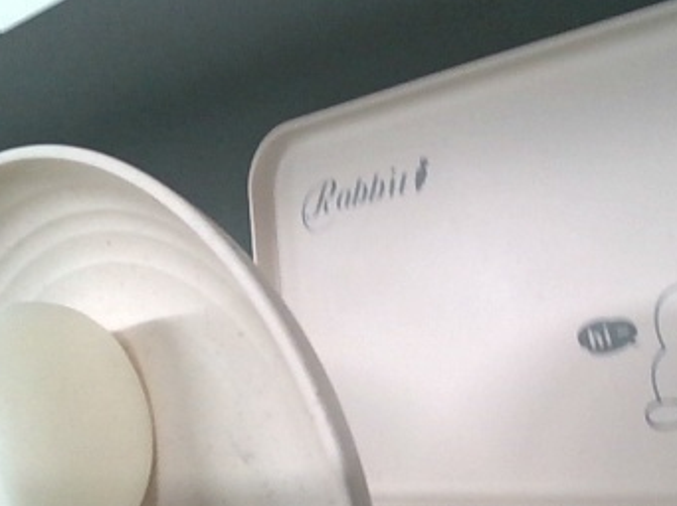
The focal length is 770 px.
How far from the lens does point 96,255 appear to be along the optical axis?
203 mm

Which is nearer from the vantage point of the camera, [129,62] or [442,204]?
[442,204]

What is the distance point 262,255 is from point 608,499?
23.3cm

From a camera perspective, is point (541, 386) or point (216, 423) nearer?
point (216, 423)

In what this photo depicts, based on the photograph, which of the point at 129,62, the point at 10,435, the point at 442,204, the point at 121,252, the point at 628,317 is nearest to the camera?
the point at 10,435

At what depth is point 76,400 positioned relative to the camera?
178 mm

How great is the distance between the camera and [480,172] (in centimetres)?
38.2

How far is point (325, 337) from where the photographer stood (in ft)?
1.39

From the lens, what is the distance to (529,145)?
36.8 cm

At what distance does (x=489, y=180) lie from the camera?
1.241 ft

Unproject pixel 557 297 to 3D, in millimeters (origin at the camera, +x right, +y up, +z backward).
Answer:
(102, -21, -351)

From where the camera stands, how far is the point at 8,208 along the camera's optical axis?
207 millimetres

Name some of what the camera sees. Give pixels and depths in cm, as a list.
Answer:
- tray [563, 253]: 35.2 cm
- bun [28, 431]: 16.8 cm

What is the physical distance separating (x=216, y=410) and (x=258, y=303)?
0.05 metres

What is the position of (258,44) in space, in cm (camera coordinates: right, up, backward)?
(-4.7, 12.4, -48.0)

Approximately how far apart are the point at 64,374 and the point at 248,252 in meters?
0.29

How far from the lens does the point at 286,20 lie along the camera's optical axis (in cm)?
46.9

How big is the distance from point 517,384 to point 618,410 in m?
0.05
